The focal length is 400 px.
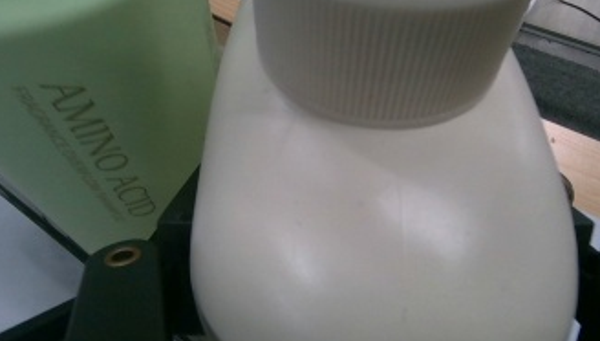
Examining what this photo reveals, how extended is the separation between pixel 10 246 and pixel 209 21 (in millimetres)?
221

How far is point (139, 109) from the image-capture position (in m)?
0.104

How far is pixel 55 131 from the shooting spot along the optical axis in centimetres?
9.8

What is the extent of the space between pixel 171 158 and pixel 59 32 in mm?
49

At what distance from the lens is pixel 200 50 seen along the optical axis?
0.368ft

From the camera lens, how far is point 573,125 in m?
1.122

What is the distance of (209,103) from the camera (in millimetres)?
124

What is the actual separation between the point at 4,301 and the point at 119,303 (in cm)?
22.3

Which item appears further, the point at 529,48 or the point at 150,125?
the point at 529,48

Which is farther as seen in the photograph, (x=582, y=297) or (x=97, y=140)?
(x=97, y=140)

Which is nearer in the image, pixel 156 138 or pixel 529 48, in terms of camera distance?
pixel 156 138

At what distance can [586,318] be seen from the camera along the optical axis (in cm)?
7.6

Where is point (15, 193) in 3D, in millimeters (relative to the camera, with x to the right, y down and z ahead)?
(-126, 10, 181)

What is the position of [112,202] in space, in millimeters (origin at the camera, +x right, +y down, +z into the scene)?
(-57, 10, 124)

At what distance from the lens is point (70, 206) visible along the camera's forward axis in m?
0.123

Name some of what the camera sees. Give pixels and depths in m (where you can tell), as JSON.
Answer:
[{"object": "green bottle", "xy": [68, 74], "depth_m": 0.087}, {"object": "cream bottle", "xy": [379, 211]}]

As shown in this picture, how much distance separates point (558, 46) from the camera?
4.321ft

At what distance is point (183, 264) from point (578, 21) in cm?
178.5
